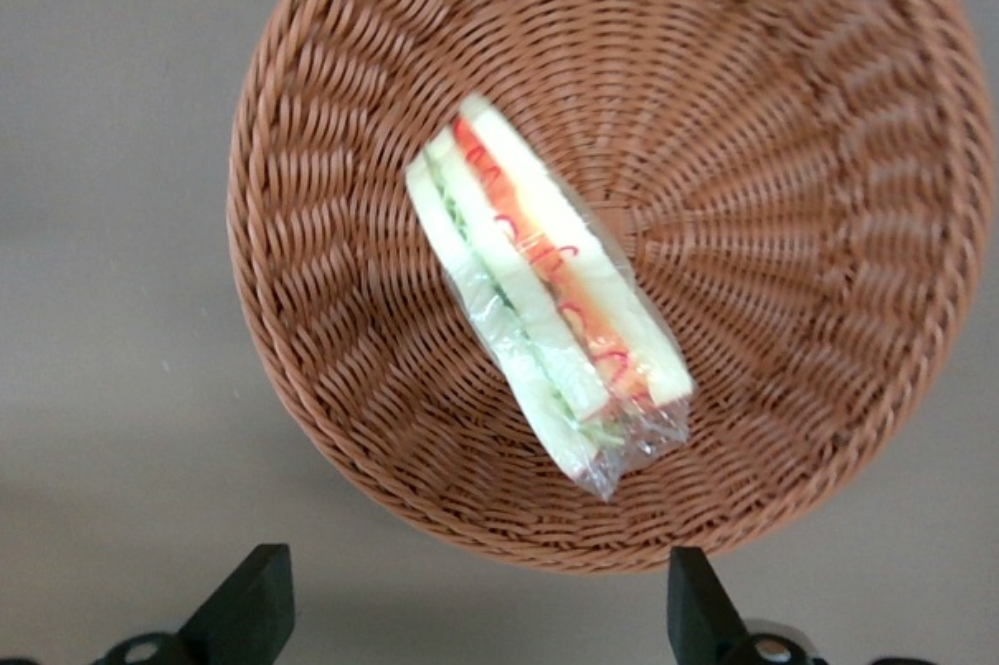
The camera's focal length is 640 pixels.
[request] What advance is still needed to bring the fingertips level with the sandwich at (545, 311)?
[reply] About 5.1 centimeters
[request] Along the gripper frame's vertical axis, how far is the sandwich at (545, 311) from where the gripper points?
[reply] Up 5.7 centimeters
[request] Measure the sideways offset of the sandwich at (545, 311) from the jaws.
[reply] Right 1.6 centimeters
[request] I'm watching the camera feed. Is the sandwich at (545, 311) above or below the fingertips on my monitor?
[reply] Above
